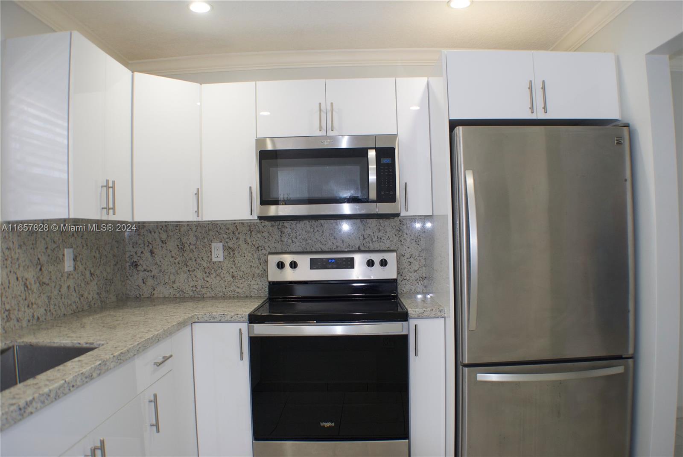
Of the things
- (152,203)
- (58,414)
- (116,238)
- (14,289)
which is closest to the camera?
(58,414)

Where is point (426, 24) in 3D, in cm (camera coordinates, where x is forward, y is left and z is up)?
(196, -47, 112)

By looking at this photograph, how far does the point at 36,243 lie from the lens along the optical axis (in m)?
1.63

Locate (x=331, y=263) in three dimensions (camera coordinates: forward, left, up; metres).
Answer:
(2.07, 0.06, -0.20)

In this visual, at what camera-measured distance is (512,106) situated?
67.4 inches

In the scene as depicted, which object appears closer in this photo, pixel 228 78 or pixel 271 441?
pixel 271 441

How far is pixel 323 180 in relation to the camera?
1893 mm

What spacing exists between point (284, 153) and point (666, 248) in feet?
6.01

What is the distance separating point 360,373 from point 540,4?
6.67 ft

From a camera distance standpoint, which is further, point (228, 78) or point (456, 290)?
point (228, 78)

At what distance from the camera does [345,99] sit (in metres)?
1.96

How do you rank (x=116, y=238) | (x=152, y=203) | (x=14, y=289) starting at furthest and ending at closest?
(x=116, y=238), (x=152, y=203), (x=14, y=289)

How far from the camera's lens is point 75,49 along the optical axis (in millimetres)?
1429

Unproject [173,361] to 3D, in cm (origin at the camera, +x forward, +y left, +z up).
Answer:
(159, 75, -59)

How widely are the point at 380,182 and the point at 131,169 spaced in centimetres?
126

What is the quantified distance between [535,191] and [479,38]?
44.0 inches

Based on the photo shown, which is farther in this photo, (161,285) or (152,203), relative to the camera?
(161,285)

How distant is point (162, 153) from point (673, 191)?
2437 millimetres

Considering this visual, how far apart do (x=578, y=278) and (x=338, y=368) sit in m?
1.17

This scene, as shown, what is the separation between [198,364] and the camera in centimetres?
177

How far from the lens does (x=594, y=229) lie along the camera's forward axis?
1.60 m

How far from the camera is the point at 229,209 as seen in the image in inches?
78.1

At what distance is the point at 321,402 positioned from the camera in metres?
1.74
